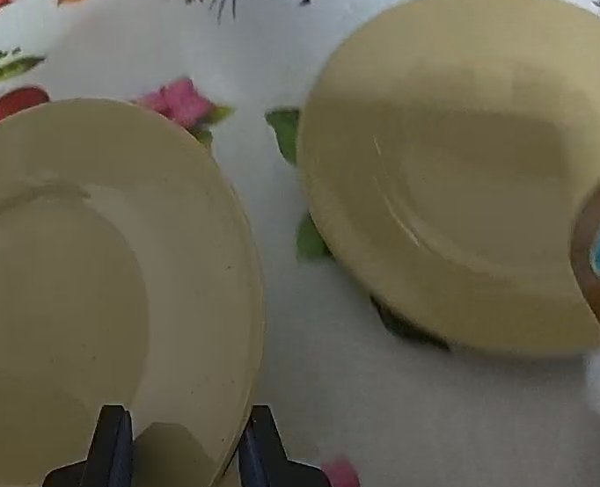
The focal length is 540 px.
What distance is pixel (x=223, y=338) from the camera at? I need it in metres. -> Roughly 0.12 m
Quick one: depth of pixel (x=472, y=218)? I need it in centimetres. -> Roughly 17 cm
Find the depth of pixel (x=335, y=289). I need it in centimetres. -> Roughly 17 cm
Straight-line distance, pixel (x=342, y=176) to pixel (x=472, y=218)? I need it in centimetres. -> Roughly 4 cm
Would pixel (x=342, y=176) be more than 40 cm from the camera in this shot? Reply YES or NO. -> NO
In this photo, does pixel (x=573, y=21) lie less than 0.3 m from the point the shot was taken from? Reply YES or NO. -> YES
